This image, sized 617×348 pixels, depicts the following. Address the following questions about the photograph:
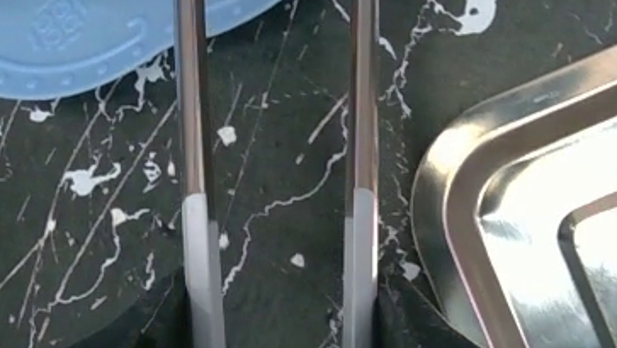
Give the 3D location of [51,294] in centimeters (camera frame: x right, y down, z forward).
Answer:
(-9.2, 4.4, 26.5)

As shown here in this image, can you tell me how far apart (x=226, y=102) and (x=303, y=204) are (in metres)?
0.04

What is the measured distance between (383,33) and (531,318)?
0.334 ft

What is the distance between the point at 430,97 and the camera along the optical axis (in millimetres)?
236

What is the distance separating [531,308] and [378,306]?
118mm

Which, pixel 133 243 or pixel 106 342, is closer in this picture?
pixel 106 342

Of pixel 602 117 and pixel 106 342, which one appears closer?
pixel 106 342

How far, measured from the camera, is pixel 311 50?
0.24m

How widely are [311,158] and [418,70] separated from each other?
4.5 cm

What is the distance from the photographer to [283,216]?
0.25 meters

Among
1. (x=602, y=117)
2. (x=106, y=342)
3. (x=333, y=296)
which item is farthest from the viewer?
(x=333, y=296)

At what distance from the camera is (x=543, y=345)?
0.740 feet

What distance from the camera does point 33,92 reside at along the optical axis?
0.796 ft

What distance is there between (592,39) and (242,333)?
0.15m

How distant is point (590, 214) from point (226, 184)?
11.7cm

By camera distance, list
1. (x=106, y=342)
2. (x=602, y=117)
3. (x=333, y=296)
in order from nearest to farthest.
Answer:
1. (x=106, y=342)
2. (x=602, y=117)
3. (x=333, y=296)

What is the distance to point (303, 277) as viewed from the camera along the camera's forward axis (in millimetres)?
245

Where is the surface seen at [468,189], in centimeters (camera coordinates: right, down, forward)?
(4.9, 0.5, 22.7)

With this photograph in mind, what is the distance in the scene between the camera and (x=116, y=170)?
0.853 ft

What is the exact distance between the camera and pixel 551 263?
225 mm

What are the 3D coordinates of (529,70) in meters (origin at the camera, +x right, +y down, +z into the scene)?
(0.069, -0.032, 0.230)

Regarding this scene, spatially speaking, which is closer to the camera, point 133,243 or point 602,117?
point 602,117

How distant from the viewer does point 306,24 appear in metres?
0.24
